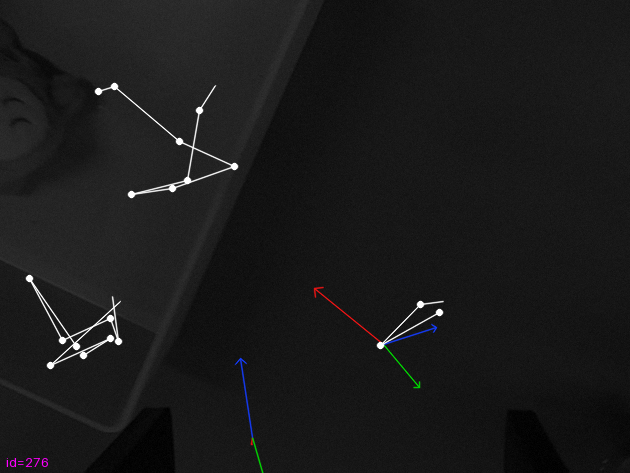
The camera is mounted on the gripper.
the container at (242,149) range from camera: 30.0 cm.
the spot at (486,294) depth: 41.4 cm.
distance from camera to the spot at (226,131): 40.2 cm.
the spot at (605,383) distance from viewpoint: 42.4 cm.
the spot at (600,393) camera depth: 42.8 cm.
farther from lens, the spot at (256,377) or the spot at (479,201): The spot at (256,377).
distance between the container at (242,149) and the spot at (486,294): 22.1 cm.
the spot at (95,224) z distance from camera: 44.6 cm.
